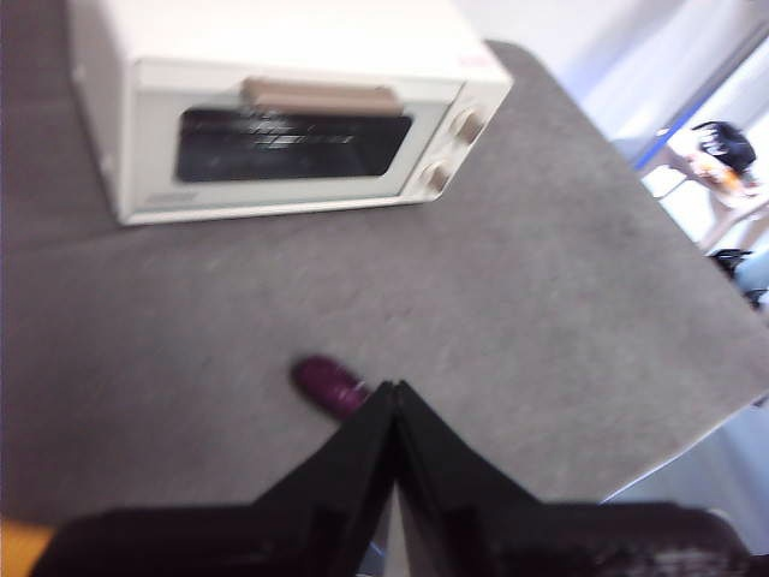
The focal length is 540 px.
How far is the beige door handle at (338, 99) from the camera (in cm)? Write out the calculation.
Physical size: about 13.3 cm
Opposite edges: (241, 93), (402, 104)
Apparent size = sqrt((402 - 241)^2 + (104 - 93)^2) = 161 px
Depth = focal length * physical size / apparent size = 540 * 13.3 / 161 = 44.6 cm
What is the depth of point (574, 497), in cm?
54.2
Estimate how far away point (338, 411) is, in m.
0.47
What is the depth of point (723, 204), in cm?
182.8
